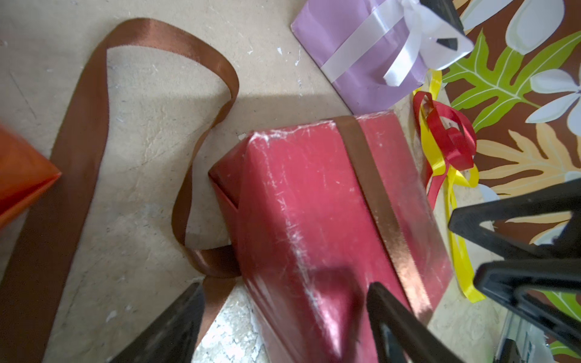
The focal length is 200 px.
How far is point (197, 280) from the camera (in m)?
0.128
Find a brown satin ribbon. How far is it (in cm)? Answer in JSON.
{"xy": [348, 124], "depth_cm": 12.1}
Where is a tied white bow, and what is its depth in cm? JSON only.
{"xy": [428, 28], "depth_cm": 20.1}
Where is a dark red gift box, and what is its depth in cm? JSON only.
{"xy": [311, 253], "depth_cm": 8.8}
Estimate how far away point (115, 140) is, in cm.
12.1
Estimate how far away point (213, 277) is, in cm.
13.4
